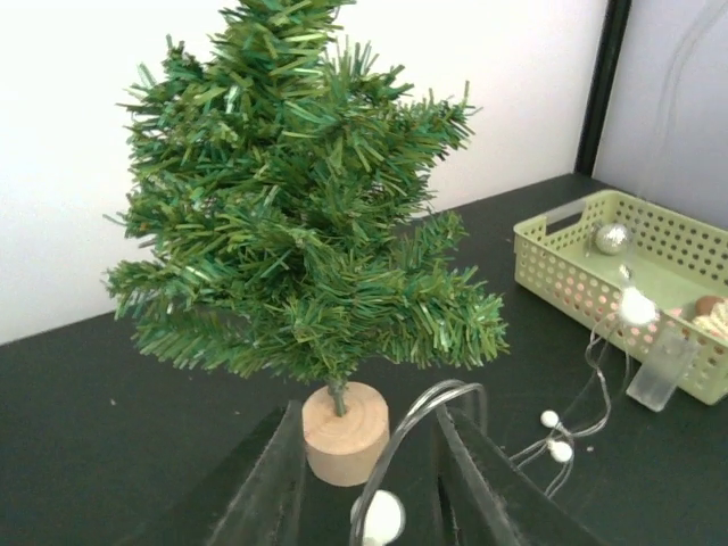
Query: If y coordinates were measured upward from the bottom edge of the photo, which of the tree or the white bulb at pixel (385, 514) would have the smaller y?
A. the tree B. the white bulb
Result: B.
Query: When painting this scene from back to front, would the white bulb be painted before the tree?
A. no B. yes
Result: B.
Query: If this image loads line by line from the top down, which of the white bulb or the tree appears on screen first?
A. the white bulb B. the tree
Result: B.
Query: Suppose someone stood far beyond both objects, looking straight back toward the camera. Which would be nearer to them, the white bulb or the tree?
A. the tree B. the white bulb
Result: B.
